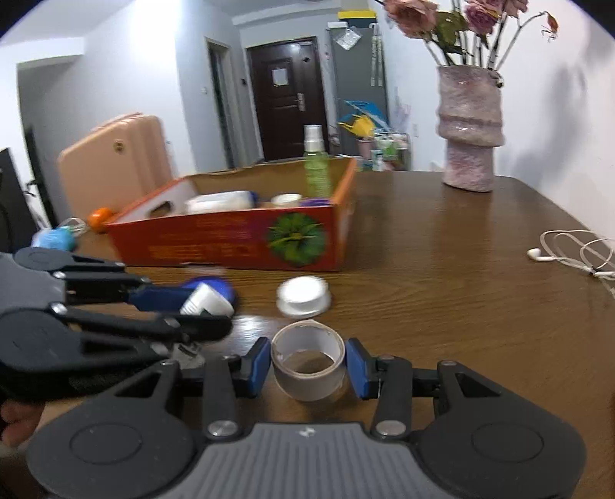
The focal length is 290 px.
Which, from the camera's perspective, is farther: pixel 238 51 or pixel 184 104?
pixel 238 51

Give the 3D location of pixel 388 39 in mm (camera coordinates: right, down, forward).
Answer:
(709, -2104, 1832)

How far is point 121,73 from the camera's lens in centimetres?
199.8

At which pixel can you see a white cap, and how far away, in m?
[304,296], 0.234 m

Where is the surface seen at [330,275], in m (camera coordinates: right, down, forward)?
(0.022, 0.001, 0.287)

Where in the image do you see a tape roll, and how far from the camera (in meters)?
[308, 365], 0.192 meters

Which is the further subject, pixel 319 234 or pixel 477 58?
pixel 477 58

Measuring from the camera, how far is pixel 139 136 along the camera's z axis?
1.678 ft

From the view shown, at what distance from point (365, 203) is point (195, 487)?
1.472 feet

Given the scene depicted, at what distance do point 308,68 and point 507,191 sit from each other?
4.538m

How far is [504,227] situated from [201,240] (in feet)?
1.318

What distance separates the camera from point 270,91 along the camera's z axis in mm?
3984

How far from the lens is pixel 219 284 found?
10.77 inches

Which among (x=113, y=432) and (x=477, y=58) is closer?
(x=113, y=432)

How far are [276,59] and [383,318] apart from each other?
16.242 ft

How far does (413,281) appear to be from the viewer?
26.1cm

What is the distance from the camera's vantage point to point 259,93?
13.139 feet

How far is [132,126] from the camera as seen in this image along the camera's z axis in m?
0.488

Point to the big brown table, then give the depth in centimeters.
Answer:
[442,269], 27.2 centimeters

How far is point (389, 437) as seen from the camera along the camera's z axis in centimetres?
5.7
